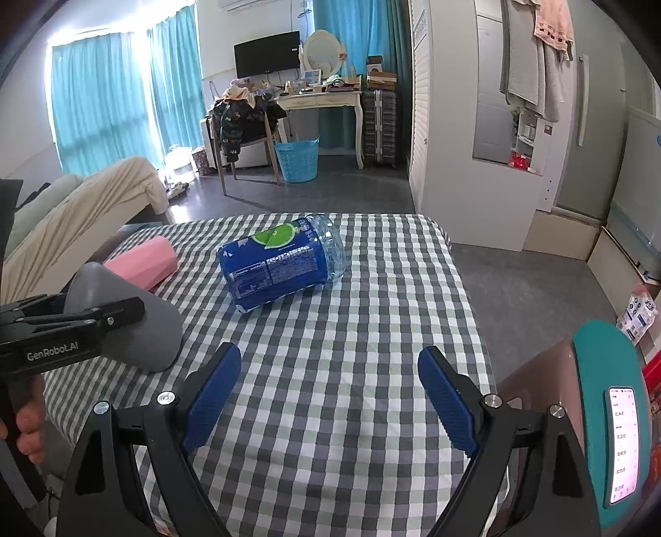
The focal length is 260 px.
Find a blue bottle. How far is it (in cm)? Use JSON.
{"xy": [267, 265], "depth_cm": 20.8}
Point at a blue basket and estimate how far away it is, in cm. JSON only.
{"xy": [297, 157], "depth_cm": 176.7}
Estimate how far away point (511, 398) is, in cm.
28.2
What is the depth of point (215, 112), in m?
1.346
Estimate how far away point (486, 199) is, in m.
0.973
